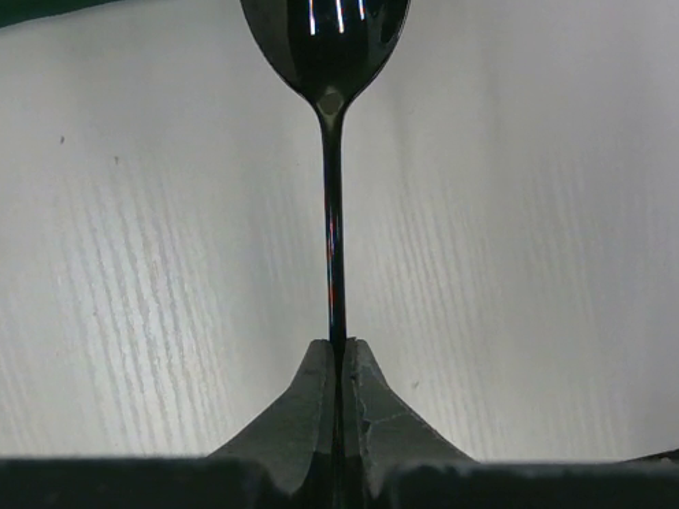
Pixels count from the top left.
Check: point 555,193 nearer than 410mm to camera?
yes
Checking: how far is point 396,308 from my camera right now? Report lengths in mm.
About 230mm from the camera.
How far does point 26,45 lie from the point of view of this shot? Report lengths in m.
Around 0.21m.
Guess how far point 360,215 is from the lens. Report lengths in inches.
9in.
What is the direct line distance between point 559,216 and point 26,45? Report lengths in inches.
The distance is about 8in.
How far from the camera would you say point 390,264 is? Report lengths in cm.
Around 23cm.
